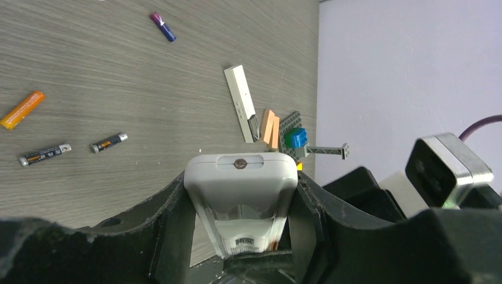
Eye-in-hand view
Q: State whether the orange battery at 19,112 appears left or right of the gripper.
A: left
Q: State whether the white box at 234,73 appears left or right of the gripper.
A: left
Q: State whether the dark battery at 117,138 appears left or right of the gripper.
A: left
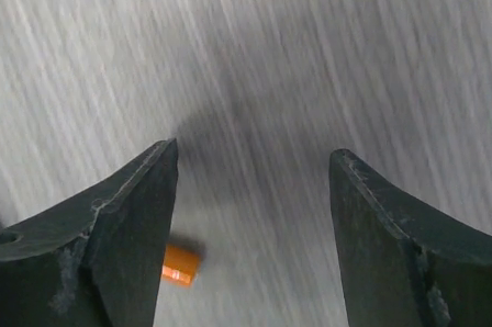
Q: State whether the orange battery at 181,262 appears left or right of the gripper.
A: left
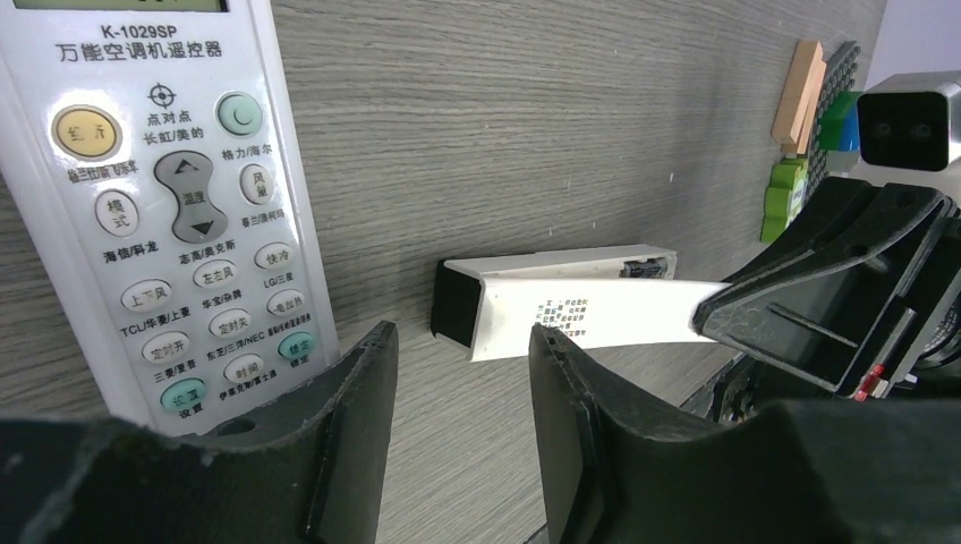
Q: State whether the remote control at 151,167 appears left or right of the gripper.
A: left
